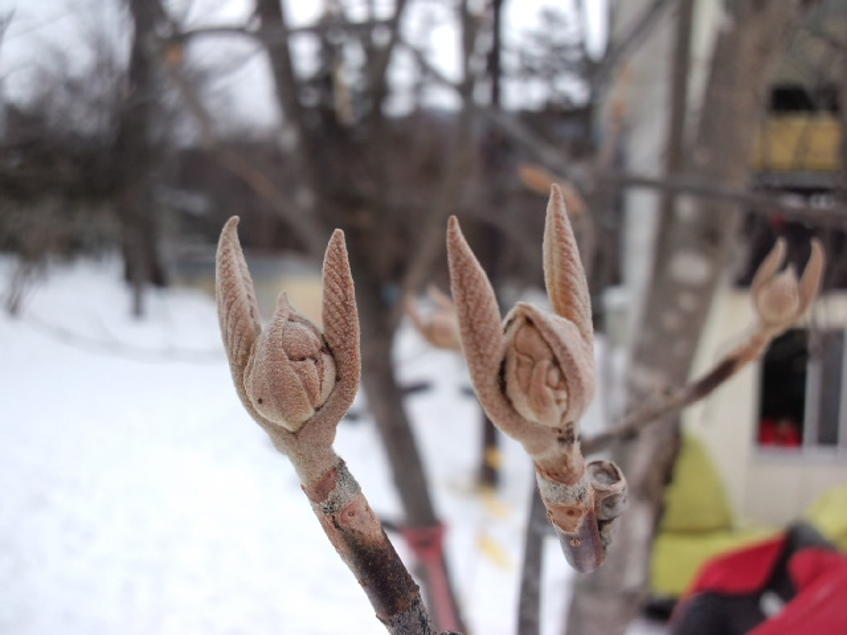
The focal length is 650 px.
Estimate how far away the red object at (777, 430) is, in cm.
295.8
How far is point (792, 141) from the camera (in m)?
2.557
